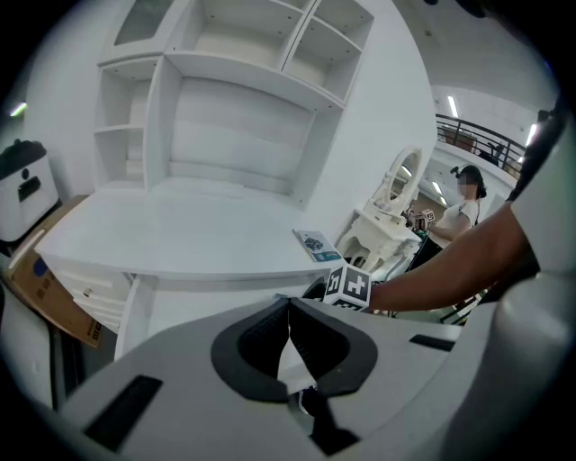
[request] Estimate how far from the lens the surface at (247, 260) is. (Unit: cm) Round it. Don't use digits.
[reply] Thirty-one centimetres
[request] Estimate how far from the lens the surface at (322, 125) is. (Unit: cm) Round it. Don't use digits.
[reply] Fifty-six centimetres
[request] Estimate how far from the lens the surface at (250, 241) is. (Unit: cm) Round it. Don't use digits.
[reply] Thirty-seven centimetres
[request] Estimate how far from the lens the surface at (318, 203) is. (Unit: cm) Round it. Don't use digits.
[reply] One hundred one centimetres
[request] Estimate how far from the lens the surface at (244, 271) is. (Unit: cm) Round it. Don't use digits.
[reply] Twenty-eight centimetres
